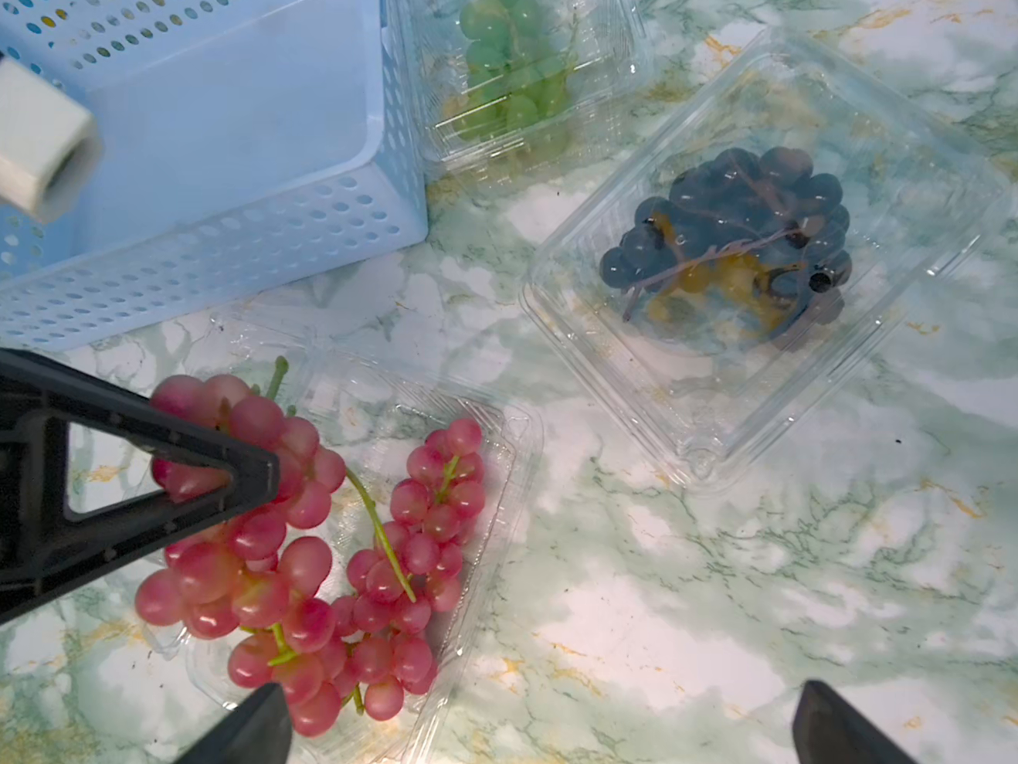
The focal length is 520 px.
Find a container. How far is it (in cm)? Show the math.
Position in the image: (733, 347)
Opposite edges: (601, 401), (909, 102)
Size in the image = sqrt((909 - 601)**2 + (401 - 102)**2) = 429 px
Physical size ~ 22.7 cm
Depth = focal length * physical size / size in the image = 520 * 22.7 / 429 = 27.5 cm
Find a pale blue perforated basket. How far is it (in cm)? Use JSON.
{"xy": [239, 80], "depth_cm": 41.1}
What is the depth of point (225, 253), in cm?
31.1
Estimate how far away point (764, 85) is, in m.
0.30
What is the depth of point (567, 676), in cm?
25.3
